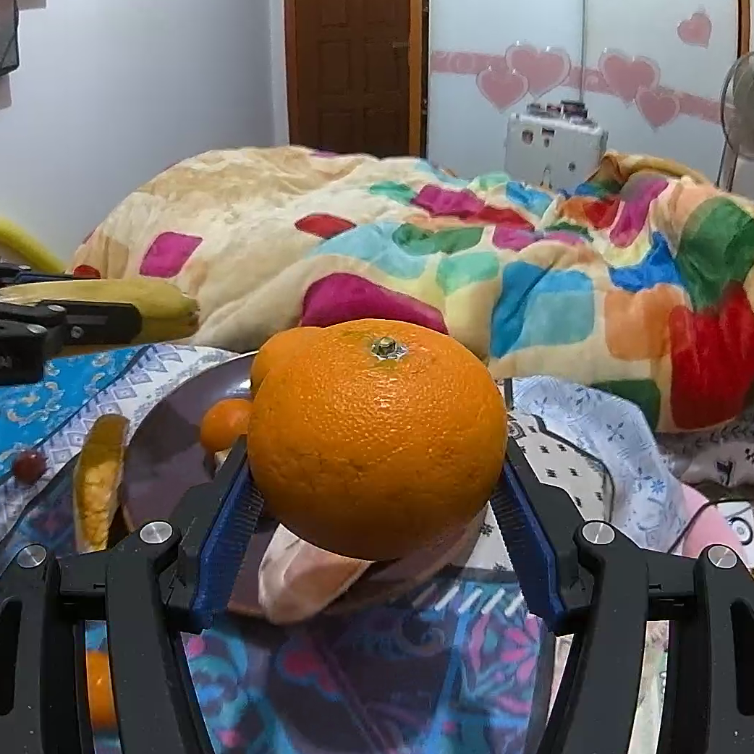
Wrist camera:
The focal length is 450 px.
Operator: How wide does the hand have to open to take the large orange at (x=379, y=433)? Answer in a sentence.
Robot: A grasp on the large orange at (x=379, y=433) requires a jaw opening of about 2.1 in.
